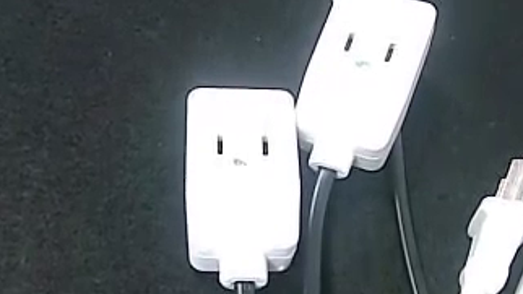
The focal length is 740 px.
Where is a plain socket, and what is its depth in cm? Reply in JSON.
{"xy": [244, 179], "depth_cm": 19.0}
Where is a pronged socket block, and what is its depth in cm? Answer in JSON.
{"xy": [367, 67], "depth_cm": 20.6}
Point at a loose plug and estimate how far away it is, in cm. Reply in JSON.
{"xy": [497, 231], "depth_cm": 19.0}
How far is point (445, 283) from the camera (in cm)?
20.2
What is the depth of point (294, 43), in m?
0.239
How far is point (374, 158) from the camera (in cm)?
20.4
